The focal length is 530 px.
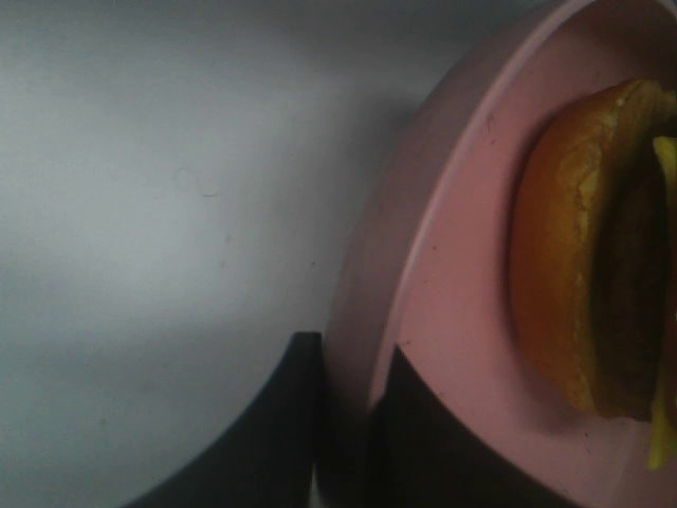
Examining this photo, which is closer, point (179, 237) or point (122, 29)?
point (122, 29)

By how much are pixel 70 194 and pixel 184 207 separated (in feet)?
0.128

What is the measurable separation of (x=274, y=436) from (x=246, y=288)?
14.9 cm

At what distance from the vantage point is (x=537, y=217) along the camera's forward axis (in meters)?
0.156

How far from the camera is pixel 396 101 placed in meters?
0.252

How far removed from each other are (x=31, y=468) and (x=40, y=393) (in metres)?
0.027

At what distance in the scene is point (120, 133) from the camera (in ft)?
0.609

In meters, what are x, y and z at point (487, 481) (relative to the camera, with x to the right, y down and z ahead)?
(0.018, 0.030, 0.064)

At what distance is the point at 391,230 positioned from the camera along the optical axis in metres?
0.096

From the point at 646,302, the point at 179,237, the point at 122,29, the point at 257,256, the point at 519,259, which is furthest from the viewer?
the point at 257,256

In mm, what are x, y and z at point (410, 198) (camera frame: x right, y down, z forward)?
(13, -6, 95)

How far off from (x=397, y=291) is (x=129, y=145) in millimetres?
136

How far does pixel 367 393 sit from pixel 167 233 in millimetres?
134

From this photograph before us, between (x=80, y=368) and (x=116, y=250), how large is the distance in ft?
0.144

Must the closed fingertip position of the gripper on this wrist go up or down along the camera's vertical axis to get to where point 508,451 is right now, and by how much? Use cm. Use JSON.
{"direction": "down", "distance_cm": 3.7}

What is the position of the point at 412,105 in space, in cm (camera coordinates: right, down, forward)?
(3.6, -6.2, 25.7)

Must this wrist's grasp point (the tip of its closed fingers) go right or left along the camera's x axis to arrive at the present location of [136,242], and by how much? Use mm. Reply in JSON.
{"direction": "left", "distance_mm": 74}

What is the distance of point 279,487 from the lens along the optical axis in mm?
64

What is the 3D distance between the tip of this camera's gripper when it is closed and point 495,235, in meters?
0.070

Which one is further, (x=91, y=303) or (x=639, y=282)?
(x=91, y=303)

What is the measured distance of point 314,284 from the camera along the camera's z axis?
0.792ft

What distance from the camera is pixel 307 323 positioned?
24.2 centimetres

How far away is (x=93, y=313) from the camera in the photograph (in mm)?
189

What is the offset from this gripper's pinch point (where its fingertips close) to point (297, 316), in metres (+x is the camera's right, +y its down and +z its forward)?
(-0.019, 0.007, 0.119)

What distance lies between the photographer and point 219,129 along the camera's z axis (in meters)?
0.206

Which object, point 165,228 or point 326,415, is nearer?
point 326,415

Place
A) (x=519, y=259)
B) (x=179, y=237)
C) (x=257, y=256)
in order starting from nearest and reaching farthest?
(x=519, y=259) → (x=179, y=237) → (x=257, y=256)
